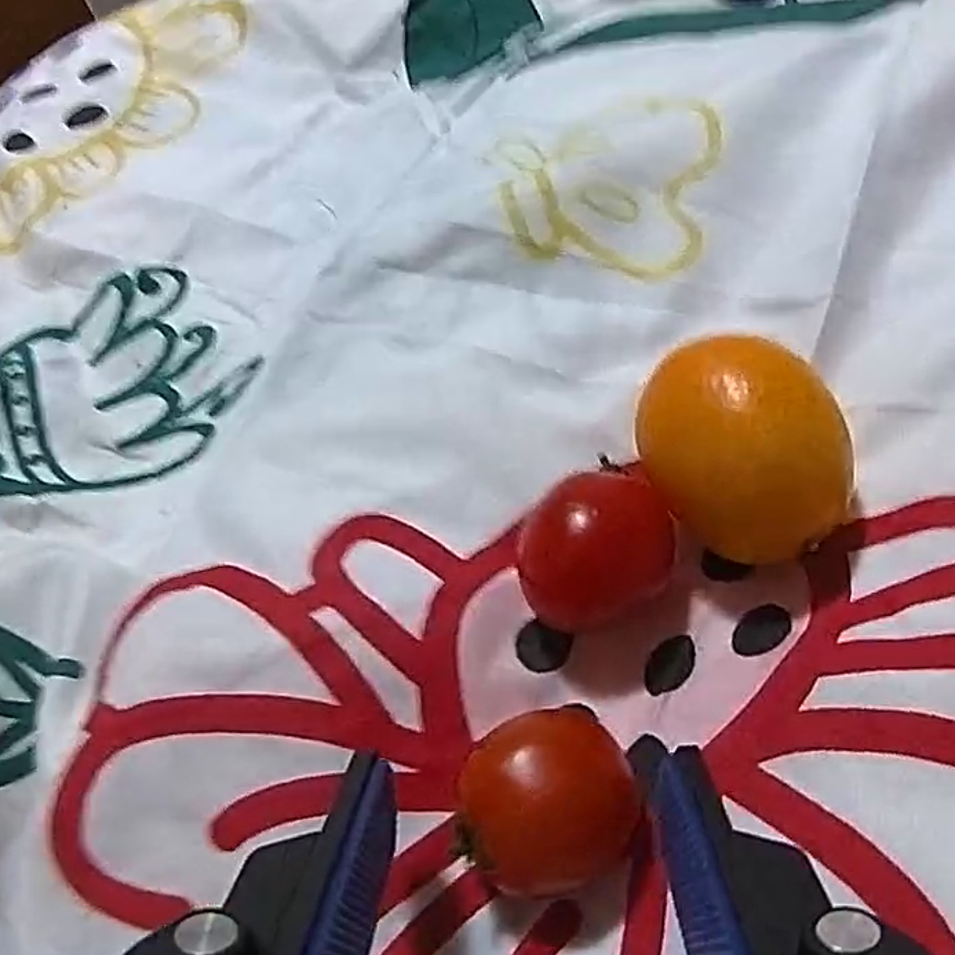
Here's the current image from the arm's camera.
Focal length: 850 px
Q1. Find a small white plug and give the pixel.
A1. I can't spot any small white plug.

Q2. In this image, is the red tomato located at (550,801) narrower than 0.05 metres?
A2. yes

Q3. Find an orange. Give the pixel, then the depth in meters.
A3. (742,449), 0.14 metres

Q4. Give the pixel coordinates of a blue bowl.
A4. I can't answer that: there isn't a blue bowl in the photo.

